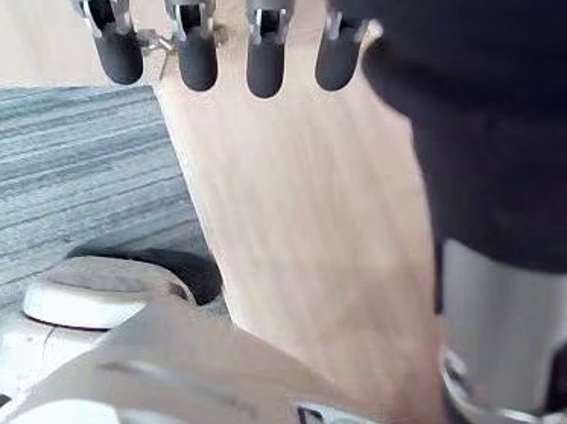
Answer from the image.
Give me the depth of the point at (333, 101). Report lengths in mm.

633mm

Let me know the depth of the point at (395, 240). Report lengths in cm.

64.5cm

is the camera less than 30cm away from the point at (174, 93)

no

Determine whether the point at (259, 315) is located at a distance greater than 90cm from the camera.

no

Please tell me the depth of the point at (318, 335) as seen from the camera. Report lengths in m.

0.595m

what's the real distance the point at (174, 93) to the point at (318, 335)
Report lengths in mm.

351mm

